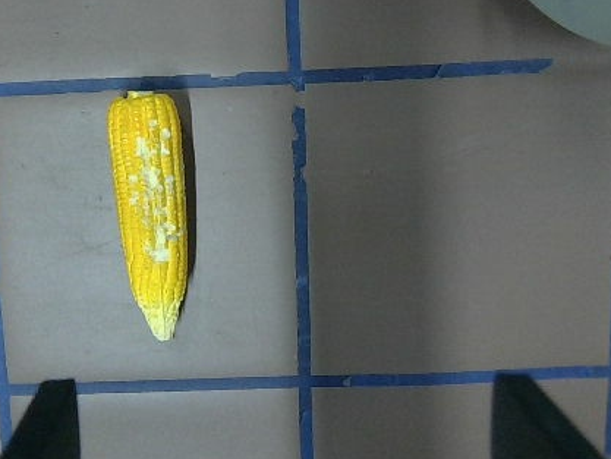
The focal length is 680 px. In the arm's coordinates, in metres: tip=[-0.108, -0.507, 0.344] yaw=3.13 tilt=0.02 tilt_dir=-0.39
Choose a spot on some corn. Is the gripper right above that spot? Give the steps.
Corn: at (145, 147)
Going straight down, the gripper lands at: (255, 177)
Error right in the picture ≈ -0.074 m
Error up in the picture ≈ 0.028 m
Picture right, in the arm's axes = (cos(yaw), sin(yaw)) = (cos(3.13), sin(3.13)) = (-1.000, 0.012)
Picture up, in the arm's axes = (-sin(yaw), cos(yaw)) = (-0.012, -1.000)
Move = error right × picture right + error up × picture up = -0.074 × (-1.000, 0.012) + 0.028 × (-0.012, -1.000) = (0.074, -0.029) m
Target = tip + move = (-0.108, -0.507) + (0.074, -0.029) = (-0.034, -0.536) m
Distance to move = √(0.074² + (-0.029)²) = 0.079 m
Lined up (within 0.02 m)? 0.079 ≥ 0.02, so no
